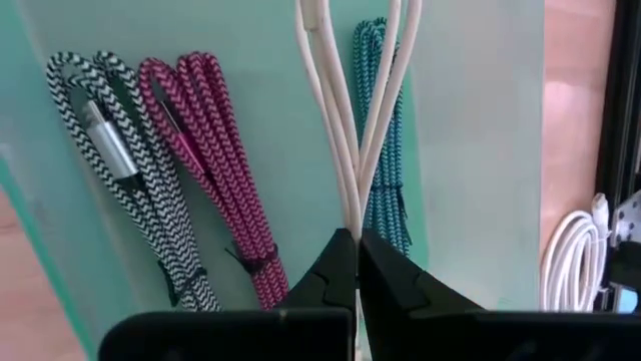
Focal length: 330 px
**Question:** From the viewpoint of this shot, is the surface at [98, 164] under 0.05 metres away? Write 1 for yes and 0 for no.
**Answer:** 0

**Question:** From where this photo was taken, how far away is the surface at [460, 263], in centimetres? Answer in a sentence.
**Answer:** Measured from the camera, the surface at [460, 263] is 25.0 centimetres away.

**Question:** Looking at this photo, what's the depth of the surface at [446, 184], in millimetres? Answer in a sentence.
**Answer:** The surface at [446, 184] has a depth from the camera of 225 millimetres.

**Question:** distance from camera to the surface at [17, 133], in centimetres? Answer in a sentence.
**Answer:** Along the camera's viewing axis, the surface at [17, 133] is 9.8 centimetres out.

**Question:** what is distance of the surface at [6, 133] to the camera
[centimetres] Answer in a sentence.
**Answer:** Along the camera's viewing axis, the surface at [6, 133] is 9.7 centimetres out.

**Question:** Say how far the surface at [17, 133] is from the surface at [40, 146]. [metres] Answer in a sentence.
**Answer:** The estimated distance from the surface at [40, 146] to the surface at [17, 133] is 0.006 metres.

